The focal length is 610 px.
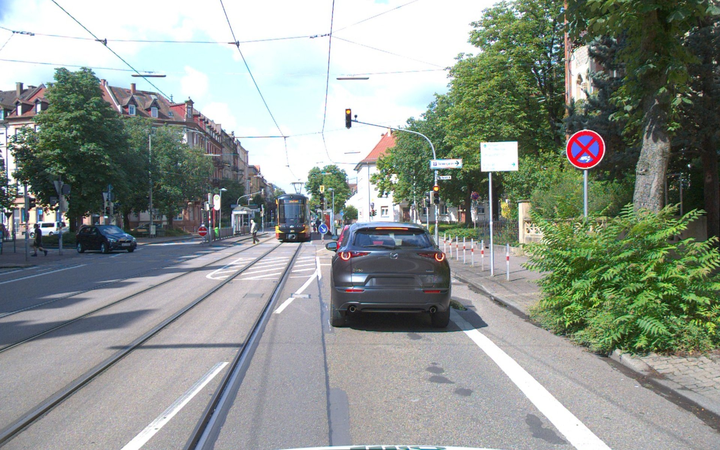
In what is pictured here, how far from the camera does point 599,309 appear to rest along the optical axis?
26.8 ft

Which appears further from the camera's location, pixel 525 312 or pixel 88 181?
pixel 88 181

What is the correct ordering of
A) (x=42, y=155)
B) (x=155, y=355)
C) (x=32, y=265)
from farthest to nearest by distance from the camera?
(x=42, y=155) → (x=32, y=265) → (x=155, y=355)

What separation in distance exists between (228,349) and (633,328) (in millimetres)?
4805

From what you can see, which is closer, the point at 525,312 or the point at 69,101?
the point at 525,312

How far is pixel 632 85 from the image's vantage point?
8.68m

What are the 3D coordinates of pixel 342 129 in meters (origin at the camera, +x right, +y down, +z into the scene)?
(-1.25, -4.57, 31.66)

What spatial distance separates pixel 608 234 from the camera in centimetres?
815

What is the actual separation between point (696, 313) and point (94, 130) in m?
49.6

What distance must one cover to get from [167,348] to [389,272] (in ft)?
10.0

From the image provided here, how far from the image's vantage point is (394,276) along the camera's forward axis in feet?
28.1

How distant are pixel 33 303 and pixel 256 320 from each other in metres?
5.93

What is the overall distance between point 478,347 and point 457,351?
13.1 inches

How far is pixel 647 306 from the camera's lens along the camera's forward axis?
7.13 m

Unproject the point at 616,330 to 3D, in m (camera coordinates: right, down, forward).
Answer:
(3.04, 1.26, 7.34)

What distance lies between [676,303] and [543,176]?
15.8m

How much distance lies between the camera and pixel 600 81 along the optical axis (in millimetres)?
13342

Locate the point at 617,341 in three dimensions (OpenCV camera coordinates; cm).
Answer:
(304, 139, 734)

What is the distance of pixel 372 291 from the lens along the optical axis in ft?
27.4

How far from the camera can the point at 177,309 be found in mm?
10838

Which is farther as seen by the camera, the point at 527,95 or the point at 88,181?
the point at 88,181

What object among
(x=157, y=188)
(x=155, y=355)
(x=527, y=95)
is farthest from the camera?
(x=157, y=188)

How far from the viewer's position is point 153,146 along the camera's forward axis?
6993cm
